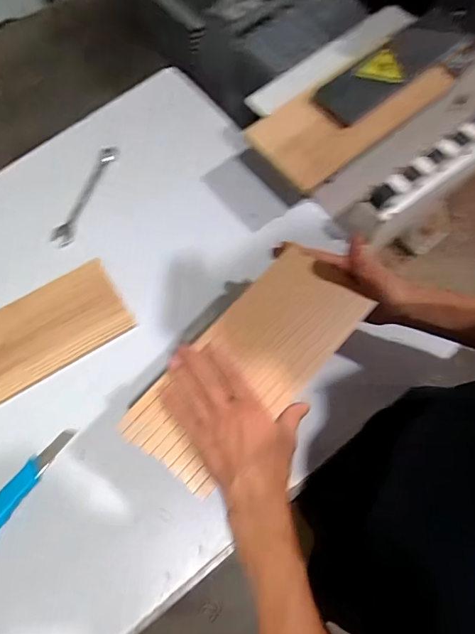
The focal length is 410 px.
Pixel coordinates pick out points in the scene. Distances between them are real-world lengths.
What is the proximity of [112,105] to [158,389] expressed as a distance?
1.852 feet

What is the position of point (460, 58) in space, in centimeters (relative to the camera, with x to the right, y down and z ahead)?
(34.2, -39.6, 70.5)

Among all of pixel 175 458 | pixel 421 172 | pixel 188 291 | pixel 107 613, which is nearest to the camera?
pixel 175 458

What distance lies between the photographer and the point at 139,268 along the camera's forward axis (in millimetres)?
676

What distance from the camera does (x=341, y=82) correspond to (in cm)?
65.7

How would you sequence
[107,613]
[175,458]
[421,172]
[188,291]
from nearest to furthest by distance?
[175,458]
[107,613]
[421,172]
[188,291]

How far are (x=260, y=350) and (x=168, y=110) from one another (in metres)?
0.53

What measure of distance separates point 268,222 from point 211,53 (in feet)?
1.13

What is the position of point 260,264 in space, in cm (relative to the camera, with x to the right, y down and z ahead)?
(3.6, -8.4, 70.1)

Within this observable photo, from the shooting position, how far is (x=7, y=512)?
0.49 metres

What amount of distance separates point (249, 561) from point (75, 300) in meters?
0.43

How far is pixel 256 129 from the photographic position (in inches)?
24.07

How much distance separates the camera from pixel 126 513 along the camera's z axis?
0.51 m

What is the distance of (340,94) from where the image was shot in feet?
2.12

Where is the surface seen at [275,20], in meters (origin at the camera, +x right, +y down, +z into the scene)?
(0.061, -0.521, 0.780)

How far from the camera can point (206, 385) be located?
0.41 metres

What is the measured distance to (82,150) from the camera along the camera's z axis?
27.91 inches

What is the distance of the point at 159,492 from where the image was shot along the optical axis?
525mm

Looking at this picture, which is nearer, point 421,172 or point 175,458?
point 175,458

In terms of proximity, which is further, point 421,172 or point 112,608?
point 421,172

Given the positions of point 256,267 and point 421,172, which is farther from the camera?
point 256,267

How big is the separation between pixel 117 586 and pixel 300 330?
0.40m

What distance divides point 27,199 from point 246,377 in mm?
484
